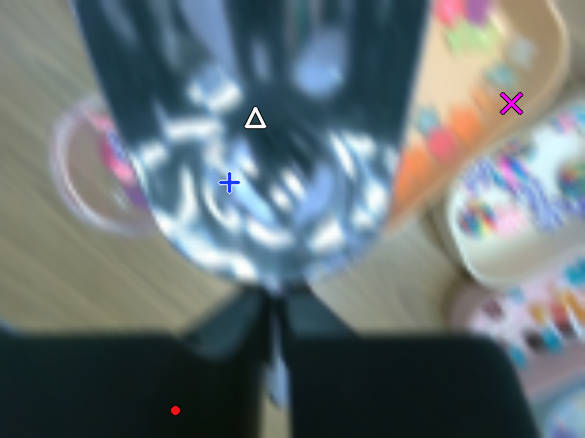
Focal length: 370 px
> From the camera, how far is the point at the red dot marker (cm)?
3.8 cm
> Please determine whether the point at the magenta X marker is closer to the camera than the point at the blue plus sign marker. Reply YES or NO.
NO
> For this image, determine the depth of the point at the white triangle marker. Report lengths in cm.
8.3 cm
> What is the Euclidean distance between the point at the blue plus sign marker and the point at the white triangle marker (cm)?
1.7 cm
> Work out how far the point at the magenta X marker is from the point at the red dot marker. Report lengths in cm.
28.9 cm
